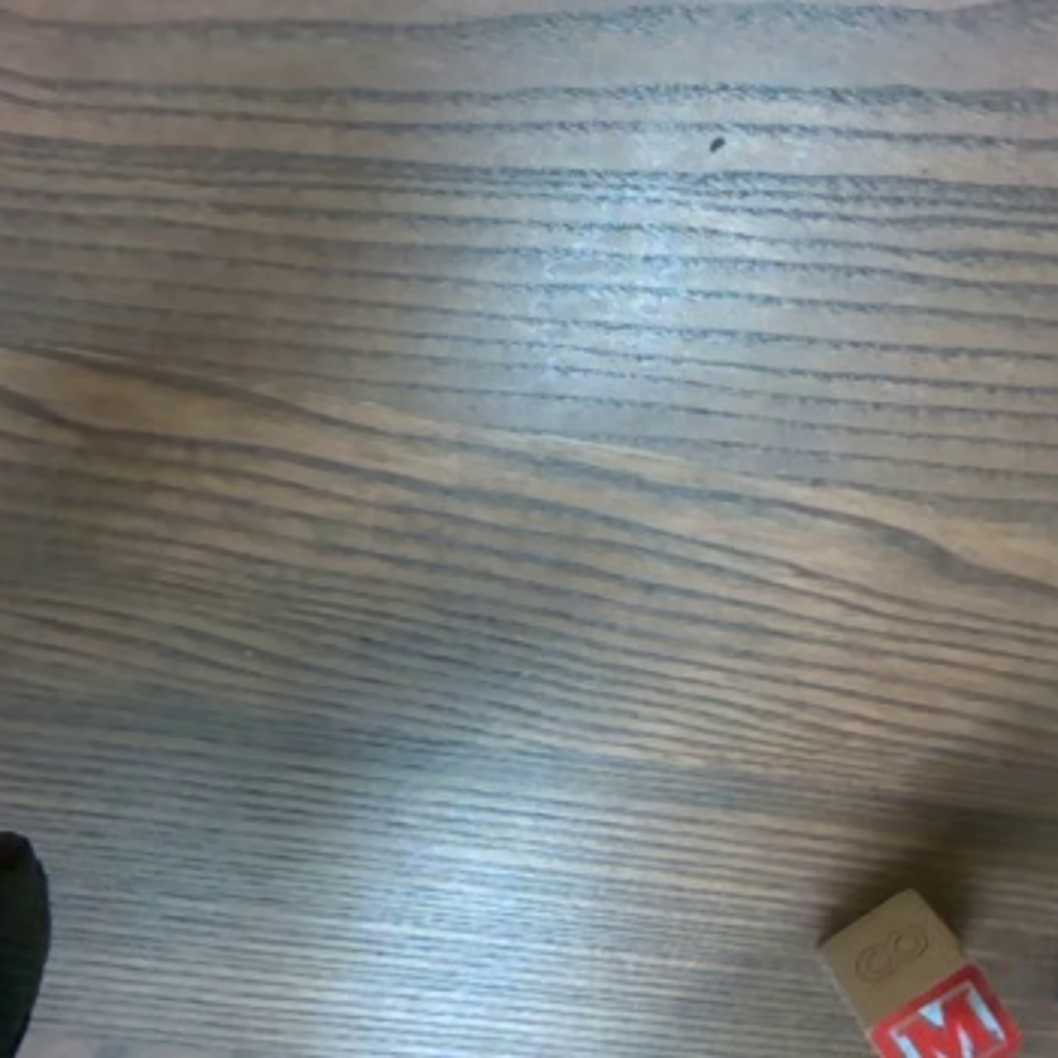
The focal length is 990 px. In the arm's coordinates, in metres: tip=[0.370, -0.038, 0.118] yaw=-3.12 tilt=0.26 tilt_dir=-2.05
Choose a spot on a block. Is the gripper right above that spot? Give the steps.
Block: at (920, 996)
Spot straight below the gripper: (467, 571)
Offset right in the picture ≈ 0.104 m
Offset up in the picture ≈ -0.098 m
Picture right, in the arm's axes = (cos(yaw), sin(yaw)) = (cos(-3.12), sin(-3.12)) = (-1.000, -0.022)
Picture up, in the arm's axes = (-sin(yaw), cos(yaw)) = (0.022, -1.000)
Move = offset right × picture right + offset up × picture up = 0.104 × (-1.000, -0.022) + (-0.098) × (0.022, -1.000) = (-0.106, 0.096) m
New position = tip + move = (0.370, -0.038) + (-0.106, 0.096) = (0.264, 0.058) m
Distance to move = √((-0.106)² + 0.096²) = 0.143 m
Lined up (within 0.02 m)? 0.143 ≥ 0.02, so no
